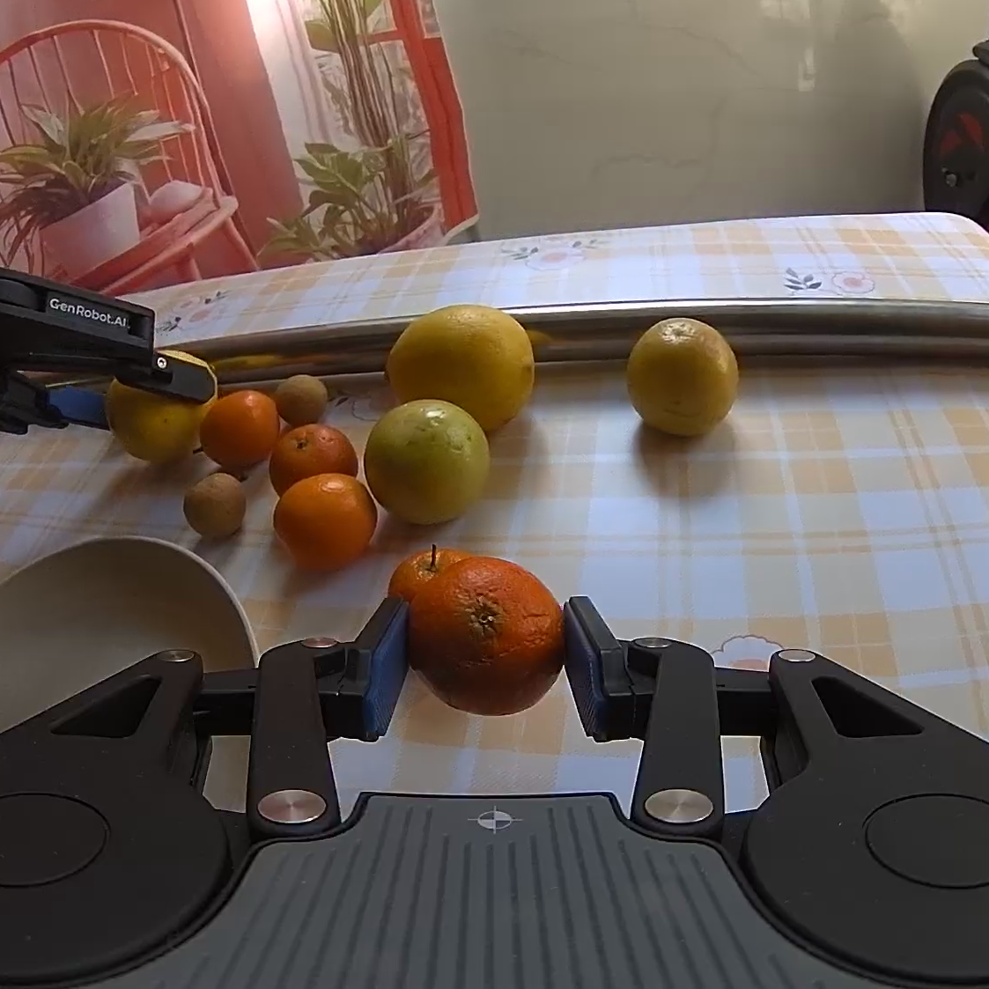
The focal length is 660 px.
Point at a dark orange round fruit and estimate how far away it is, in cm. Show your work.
Pixel: (485, 632)
Opposite edges: (486, 557), (486, 714)
Size in the image = 714 - 557 = 157 px
Real size ≈ 3.2 cm
Depth = focal length · real size / size in the image = 660 · 3.2 / 157 = 13.5 cm
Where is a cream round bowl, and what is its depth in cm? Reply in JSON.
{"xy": [69, 637], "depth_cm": 23.8}
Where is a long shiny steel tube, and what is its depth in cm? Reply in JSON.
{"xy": [781, 329], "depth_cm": 27.8}
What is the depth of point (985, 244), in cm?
34.9
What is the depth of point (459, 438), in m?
0.240
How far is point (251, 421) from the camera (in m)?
0.296
